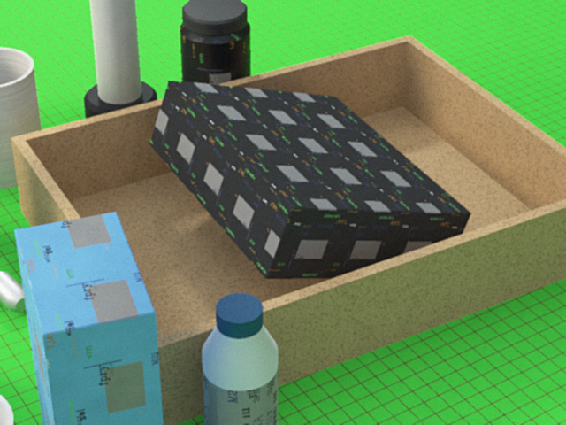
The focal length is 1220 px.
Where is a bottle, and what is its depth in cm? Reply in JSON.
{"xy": [240, 366], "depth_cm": 77.4}
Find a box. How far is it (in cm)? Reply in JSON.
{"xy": [300, 180], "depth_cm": 91.6}
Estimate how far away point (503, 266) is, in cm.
94.6
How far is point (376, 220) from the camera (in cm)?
91.6
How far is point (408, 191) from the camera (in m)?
0.964
